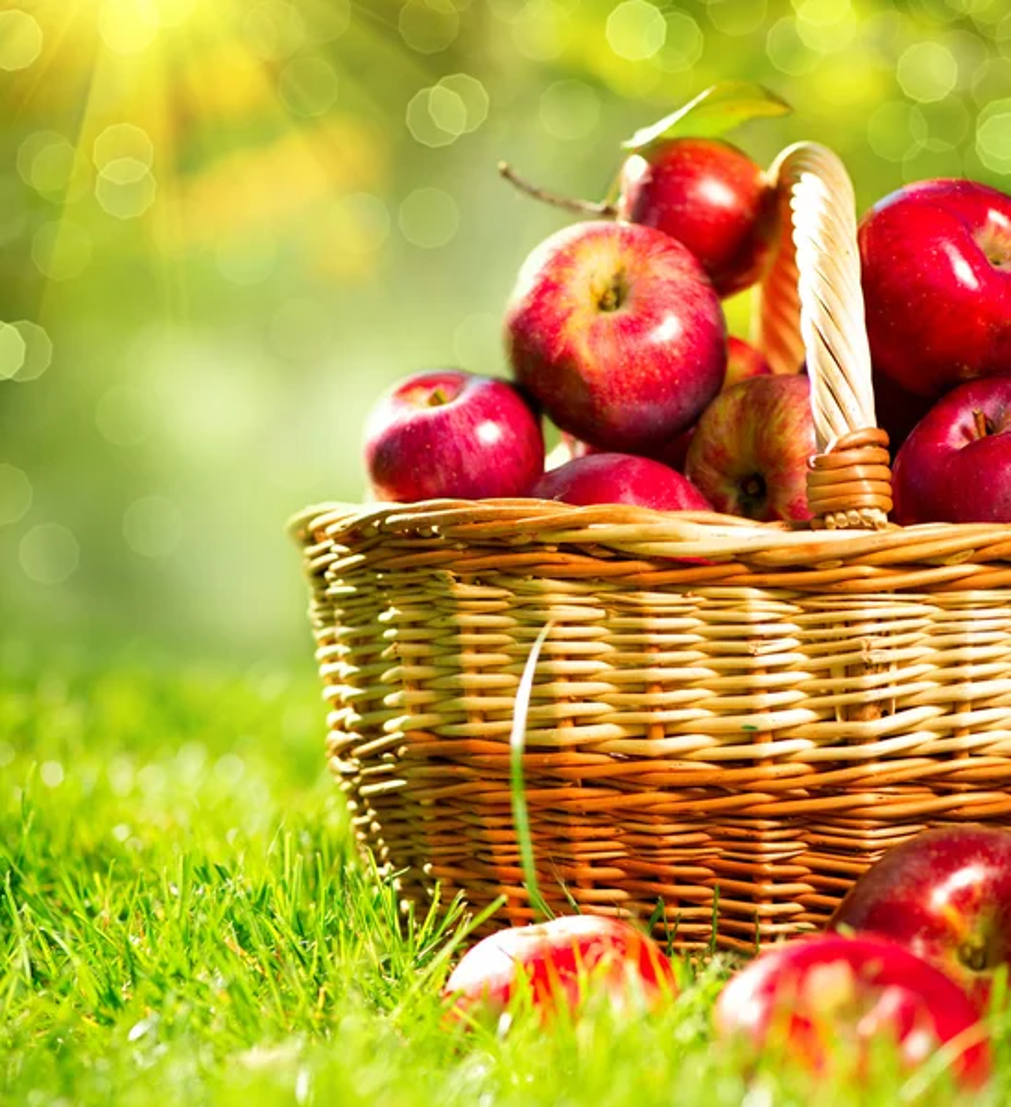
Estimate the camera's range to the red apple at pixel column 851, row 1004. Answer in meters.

around 0.581 meters

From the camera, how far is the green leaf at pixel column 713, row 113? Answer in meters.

around 0.847 meters

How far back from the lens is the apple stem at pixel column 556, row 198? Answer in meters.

around 0.846 meters

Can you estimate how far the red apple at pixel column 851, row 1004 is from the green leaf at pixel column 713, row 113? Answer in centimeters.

around 40.3 centimeters

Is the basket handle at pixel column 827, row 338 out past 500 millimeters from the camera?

yes

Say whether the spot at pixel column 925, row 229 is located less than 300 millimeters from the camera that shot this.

no

